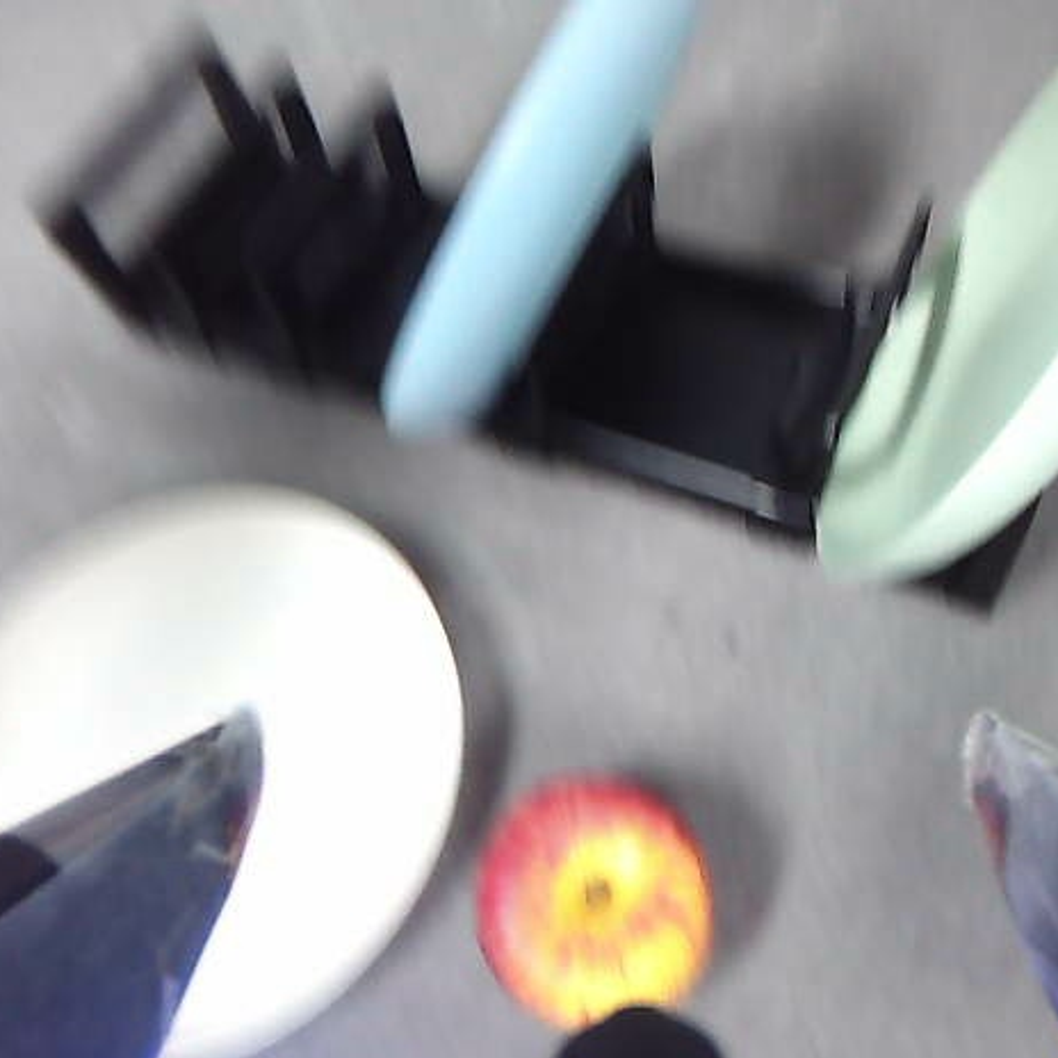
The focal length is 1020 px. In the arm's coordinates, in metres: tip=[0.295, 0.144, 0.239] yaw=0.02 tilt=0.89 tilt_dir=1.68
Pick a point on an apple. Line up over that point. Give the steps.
Apple: at (591, 879)
Where the gripper would land: (682, 947)
Error right in the image: about -0.025 m
Error up in the image: about 0.017 m
Image right, in the arm's axes = (cos(yaw), sin(yaw)) = (cos(0.02), sin(0.02)) = (1.000, 0.020)
Image up, in the arm's axes = (-sin(yaw), cos(yaw)) = (-0.020, 1.000)
Move = error right * image right + error up * image up = -0.025 * (1.000, 0.020) + 0.017 * (-0.020, 1.000) = (-0.025, 0.017) m
Target = tip + move = (0.295, 0.144) + (-0.025, 0.017) = (0.270, 0.161) m
Distance to move = sqrt((-0.025)^2 + 0.017^2) = 0.030 m
Lined up before moving (within 0.02 m)? 0.030 >= 0.02, so no
